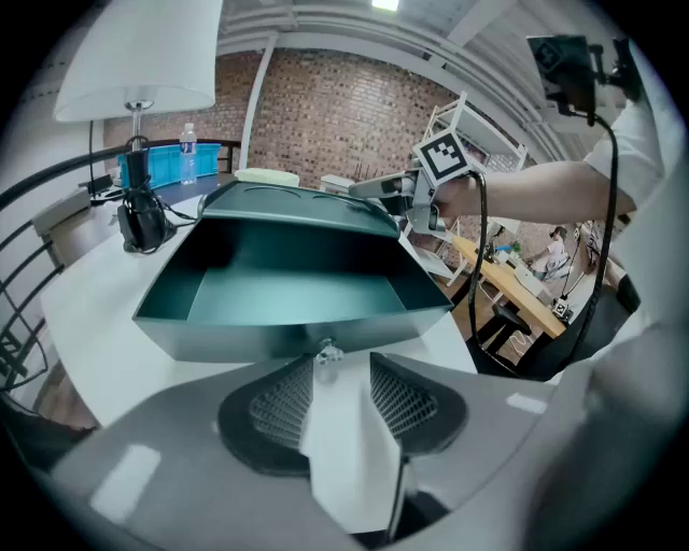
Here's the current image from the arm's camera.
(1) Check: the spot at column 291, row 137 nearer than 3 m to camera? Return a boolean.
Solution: true
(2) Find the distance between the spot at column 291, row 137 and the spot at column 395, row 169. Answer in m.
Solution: 1.37 m
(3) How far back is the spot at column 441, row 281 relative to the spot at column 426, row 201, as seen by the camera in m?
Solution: 1.88 m
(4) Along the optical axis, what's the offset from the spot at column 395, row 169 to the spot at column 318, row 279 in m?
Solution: -1.58 m
